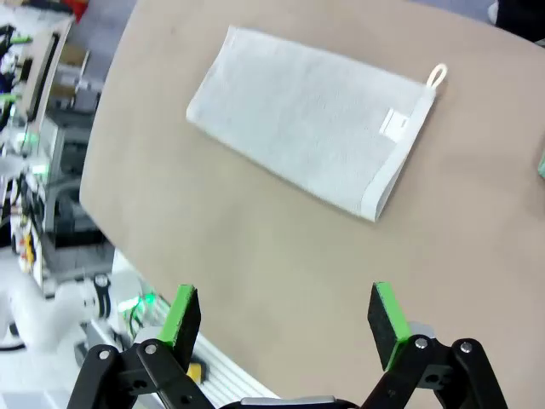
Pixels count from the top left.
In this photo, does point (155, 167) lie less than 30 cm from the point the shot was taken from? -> No.
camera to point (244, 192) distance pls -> 45.5 cm.
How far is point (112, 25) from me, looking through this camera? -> 256.2 cm.
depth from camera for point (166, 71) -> 55.9 cm.
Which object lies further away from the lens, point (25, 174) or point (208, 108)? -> Point (25, 174).
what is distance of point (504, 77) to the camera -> 26.0 cm.
